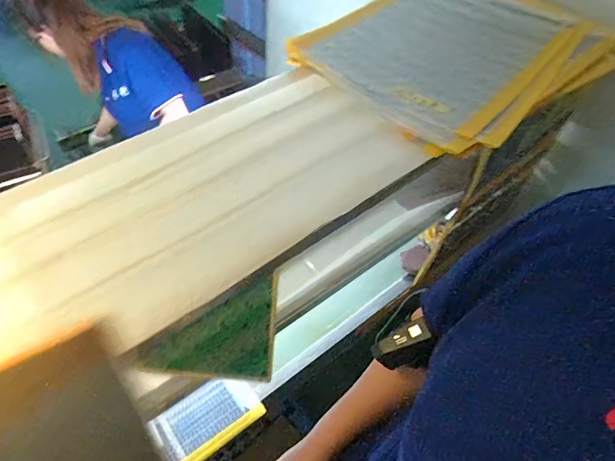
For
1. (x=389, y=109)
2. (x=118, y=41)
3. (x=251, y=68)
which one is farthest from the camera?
(x=251, y=68)

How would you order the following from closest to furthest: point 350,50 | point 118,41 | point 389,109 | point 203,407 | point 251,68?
point 389,109, point 350,50, point 203,407, point 118,41, point 251,68

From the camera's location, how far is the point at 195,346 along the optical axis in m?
0.630

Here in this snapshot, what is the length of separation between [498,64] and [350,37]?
0.286 m

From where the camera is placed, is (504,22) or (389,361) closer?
(389,361)

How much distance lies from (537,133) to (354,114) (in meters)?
0.464

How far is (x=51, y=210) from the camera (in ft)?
1.861

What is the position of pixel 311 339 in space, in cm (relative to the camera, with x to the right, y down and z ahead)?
(1.0, 27.4, 102.7)

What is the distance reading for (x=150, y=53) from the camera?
122.9 centimetres

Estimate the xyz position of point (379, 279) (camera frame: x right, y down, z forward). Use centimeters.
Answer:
(18.6, 13.0, 110.2)

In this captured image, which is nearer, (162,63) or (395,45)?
(395,45)

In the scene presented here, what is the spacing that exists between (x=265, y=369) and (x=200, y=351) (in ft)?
0.349

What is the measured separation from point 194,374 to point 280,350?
1.326ft

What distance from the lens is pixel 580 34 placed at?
32.22 inches

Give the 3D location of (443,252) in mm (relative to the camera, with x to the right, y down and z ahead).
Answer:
(336, 57, 1068)

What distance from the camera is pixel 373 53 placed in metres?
0.784

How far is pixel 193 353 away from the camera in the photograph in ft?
2.045

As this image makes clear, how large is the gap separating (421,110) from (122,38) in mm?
936

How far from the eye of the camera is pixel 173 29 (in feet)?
6.665

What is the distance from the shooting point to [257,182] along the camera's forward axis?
678 millimetres

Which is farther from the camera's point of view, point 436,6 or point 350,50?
point 436,6

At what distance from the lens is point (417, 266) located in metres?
1.106

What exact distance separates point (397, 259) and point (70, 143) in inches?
71.07
